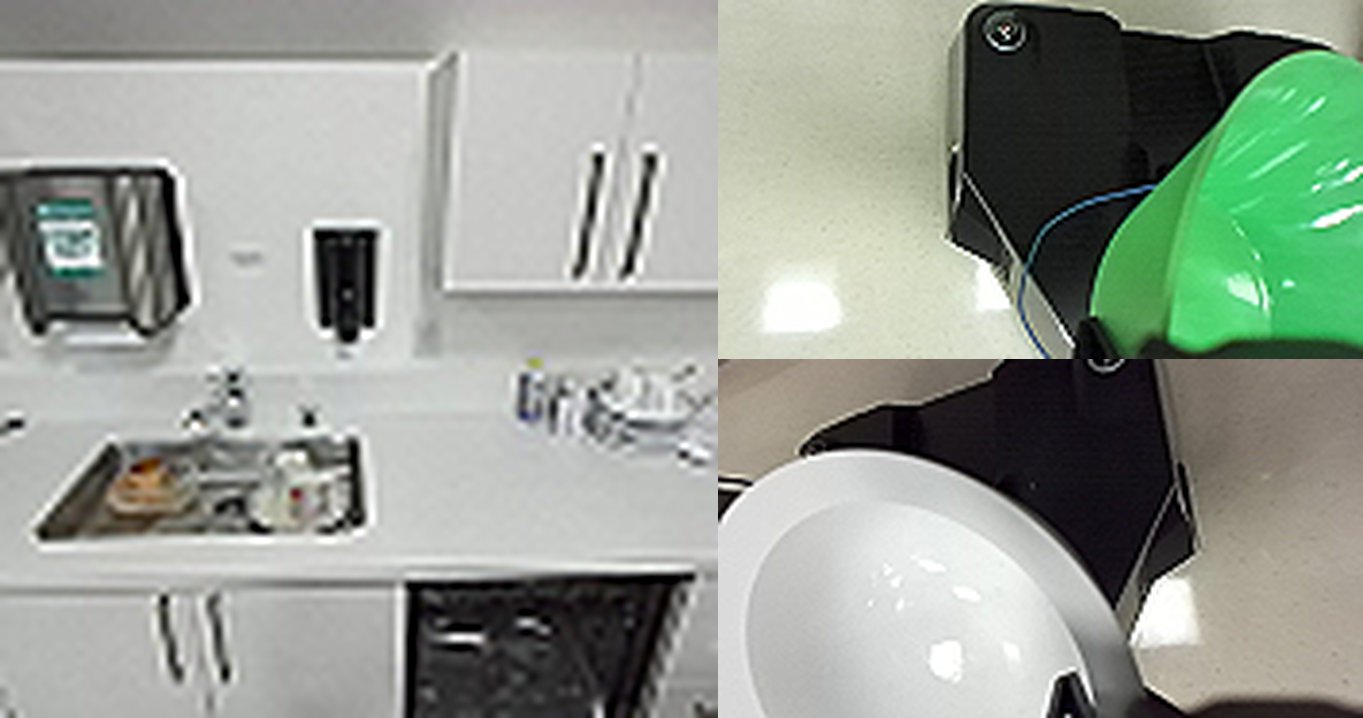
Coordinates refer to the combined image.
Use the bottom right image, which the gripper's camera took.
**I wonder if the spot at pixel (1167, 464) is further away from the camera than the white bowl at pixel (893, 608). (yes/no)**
Yes.

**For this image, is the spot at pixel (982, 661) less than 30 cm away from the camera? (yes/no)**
Yes.

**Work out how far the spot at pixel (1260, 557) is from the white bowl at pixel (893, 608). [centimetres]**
Approximately 65.4 cm.

